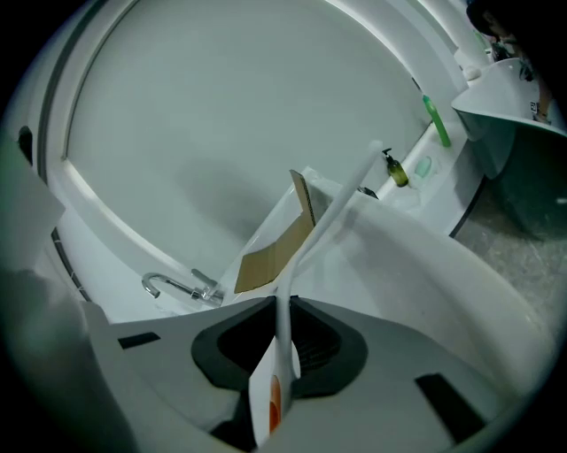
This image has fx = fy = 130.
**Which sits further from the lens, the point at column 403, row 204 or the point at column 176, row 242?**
The point at column 176, row 242.

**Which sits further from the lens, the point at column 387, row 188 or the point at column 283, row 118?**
The point at column 387, row 188.

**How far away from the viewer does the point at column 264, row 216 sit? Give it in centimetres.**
55.2 cm.

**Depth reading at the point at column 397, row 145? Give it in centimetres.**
44.7 cm.

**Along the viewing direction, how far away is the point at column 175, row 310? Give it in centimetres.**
46.6 cm.

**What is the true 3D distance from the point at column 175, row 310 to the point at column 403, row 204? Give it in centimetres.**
113.8 cm.

